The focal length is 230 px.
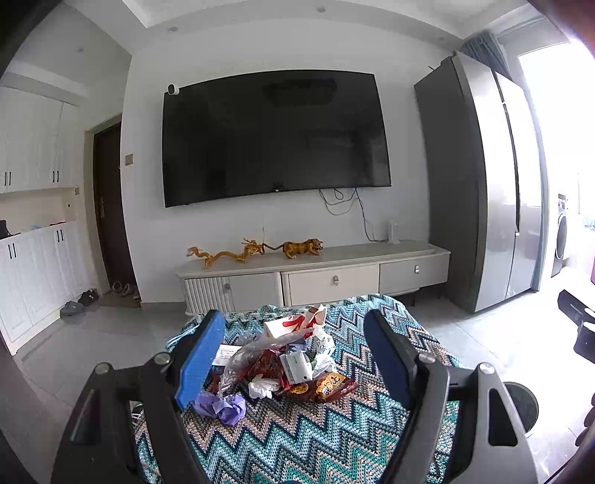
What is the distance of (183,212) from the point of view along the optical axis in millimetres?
1454

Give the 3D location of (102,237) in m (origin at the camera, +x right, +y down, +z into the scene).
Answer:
(-2.373, -0.166, 2.075)

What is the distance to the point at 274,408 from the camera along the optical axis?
0.305m

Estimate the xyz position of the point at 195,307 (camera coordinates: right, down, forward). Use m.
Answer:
(-0.630, 0.358, 1.325)

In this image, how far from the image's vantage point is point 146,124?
4.293 ft

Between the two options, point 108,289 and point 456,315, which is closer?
point 456,315

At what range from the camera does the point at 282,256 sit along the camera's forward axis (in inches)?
57.10

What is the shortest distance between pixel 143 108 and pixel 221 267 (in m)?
1.467

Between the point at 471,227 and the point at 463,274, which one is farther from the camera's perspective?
the point at 463,274

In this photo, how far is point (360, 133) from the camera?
1368 mm

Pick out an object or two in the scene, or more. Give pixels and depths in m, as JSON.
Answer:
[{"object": "brown snack packet", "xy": [327, 385], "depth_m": 0.316}, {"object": "wall TV", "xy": [275, 134], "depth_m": 1.346}, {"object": "zigzag-patterned cloth", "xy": [298, 439], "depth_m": 0.241}, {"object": "low TV cabinet", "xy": [316, 276], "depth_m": 1.339}]

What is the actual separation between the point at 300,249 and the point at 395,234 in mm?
710

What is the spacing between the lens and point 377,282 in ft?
4.493

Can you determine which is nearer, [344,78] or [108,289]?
[344,78]

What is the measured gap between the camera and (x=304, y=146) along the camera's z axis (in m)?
1.377

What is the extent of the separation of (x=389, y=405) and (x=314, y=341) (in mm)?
183

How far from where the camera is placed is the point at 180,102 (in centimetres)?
122.7

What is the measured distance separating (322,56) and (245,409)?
79.73 inches
